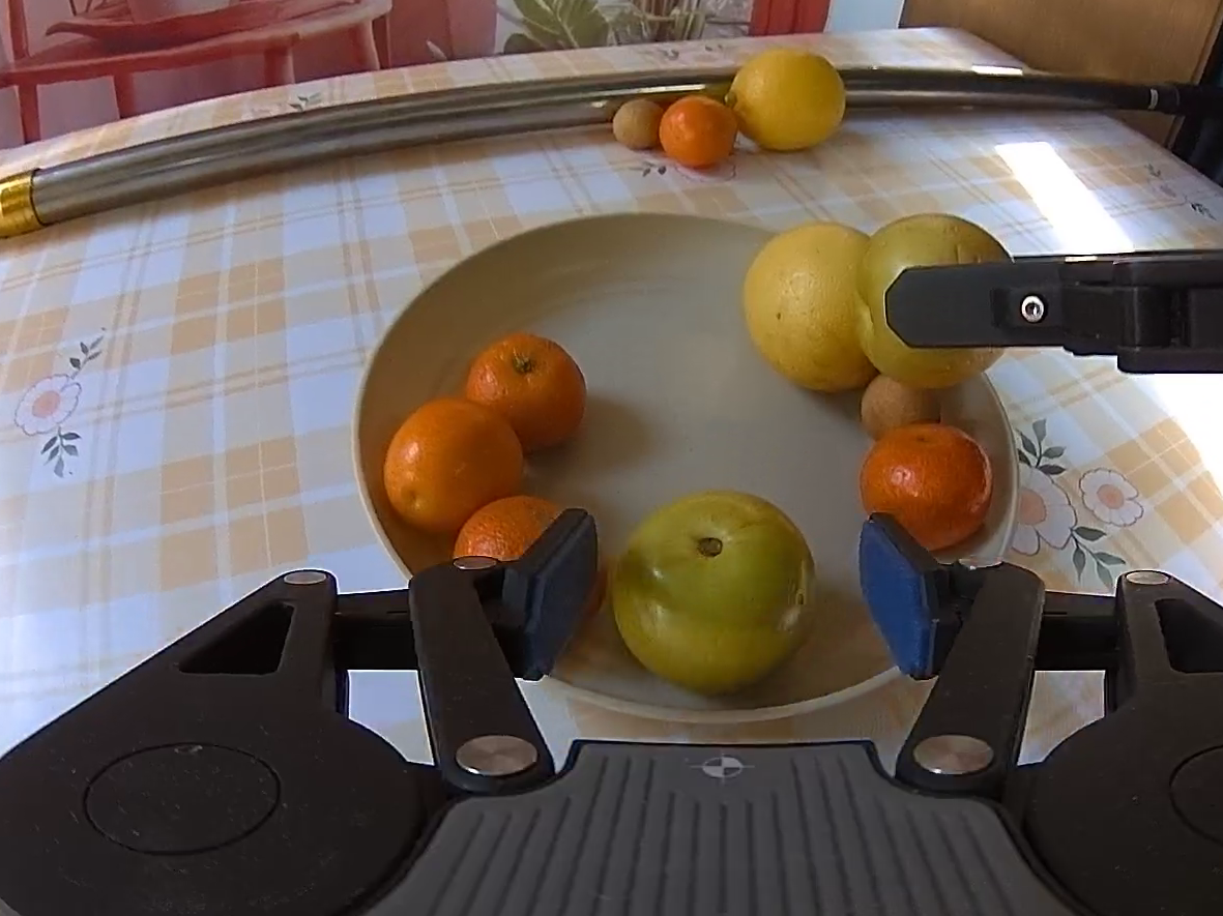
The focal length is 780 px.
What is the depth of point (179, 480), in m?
0.198
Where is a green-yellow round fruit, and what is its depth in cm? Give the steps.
Location: (798, 282)
Edges: (802, 226), (811, 389)
Apparent span = √((811 - 802)² + (389 - 226)²) = 163 px
Actual span ≈ 5.2 cm
Depth = focal length · actual span / apparent span = 780 · 5.2 / 163 = 24.9 cm
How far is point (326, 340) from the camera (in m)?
0.256
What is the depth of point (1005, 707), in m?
0.066
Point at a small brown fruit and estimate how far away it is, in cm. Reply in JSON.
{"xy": [637, 118], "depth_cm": 38.0}
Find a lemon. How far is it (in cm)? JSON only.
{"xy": [787, 94], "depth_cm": 38.0}
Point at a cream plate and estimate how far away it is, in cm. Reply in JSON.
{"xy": [689, 412], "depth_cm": 25.2}
